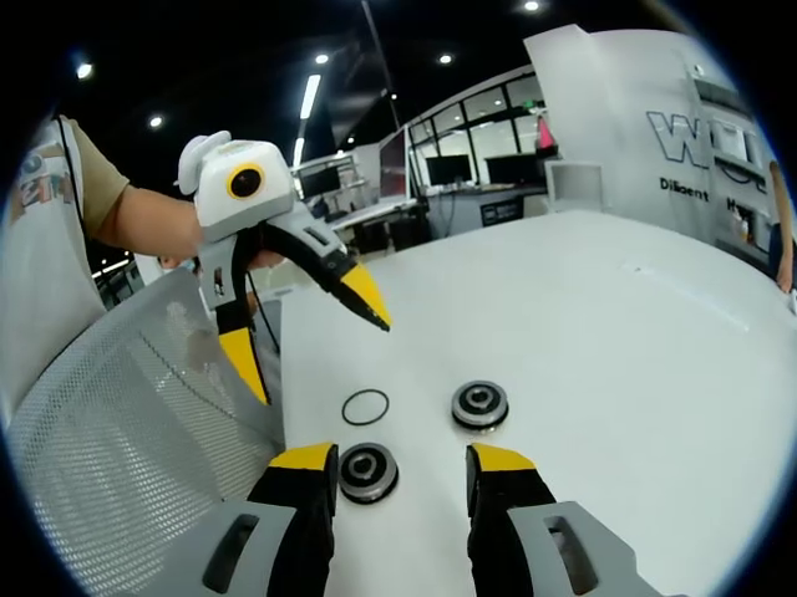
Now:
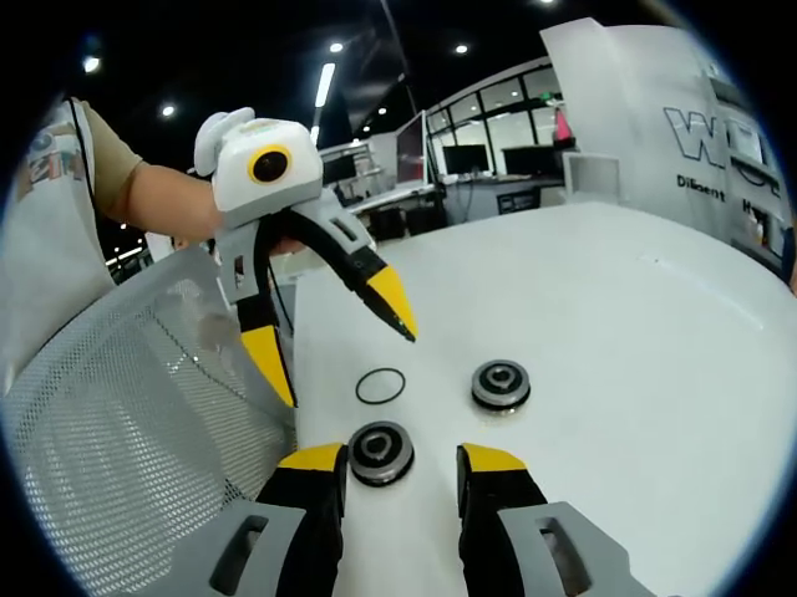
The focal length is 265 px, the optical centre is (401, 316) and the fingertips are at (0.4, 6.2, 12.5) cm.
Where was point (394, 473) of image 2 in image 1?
[380, 491]
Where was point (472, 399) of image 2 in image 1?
[453, 420]
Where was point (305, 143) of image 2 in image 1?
[277, 161]
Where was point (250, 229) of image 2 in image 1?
[229, 242]
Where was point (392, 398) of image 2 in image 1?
[377, 419]
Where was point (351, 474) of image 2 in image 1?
[340, 489]
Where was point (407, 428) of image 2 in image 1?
[392, 449]
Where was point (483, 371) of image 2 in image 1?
[463, 392]
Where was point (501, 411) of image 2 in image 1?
[481, 430]
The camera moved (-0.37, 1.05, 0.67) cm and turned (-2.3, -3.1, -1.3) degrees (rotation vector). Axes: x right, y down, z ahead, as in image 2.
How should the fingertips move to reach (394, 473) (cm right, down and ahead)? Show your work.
Match in image 1: (380, 491)
Lens distortion: too large to triangulate
Depth ≈ 13.4 cm
Right of the camera ≈ -0.4 cm
Down from the camera ≈ 9.1 cm
Offset = (right, down, depth) − fingertips = (-0.4, 9.1, 13.4) − (0.4, 6.2, 12.5) = (-0.8, 2.9, 0.9) cm
Would closing now pinch that exact spot? no
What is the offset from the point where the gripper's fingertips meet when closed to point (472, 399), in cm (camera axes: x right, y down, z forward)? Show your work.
Match in image 1: (453, 420)
Lens distortion: small
Without the rotation = (453, 420) rotated by (2.3, 3.1, 1.3) degrees = (465, 410)
Parallax in y = 410 − 399 = 11 px
Pixels from centre = 410 − 316 = 94 px
Depth = (focal length × move down − pixels from centre × move ahead) / parallax = (265 × 1.05 − 94 × 0.67) / 11 = (278.25 − 62.98) / 11 = 215.27 / 11 = 19.6 cm
Right of the camera ≈ 5.6 cm
Down from the camera ≈ 6.5 cm
Offset = (right, down, depth) − fingertips = (5.6, 6.5, 19.6) − (0.4, 6.2, 12.5) = (5.2, 0.3, 7.1) cm
Would closing now pinch that exact spot? no
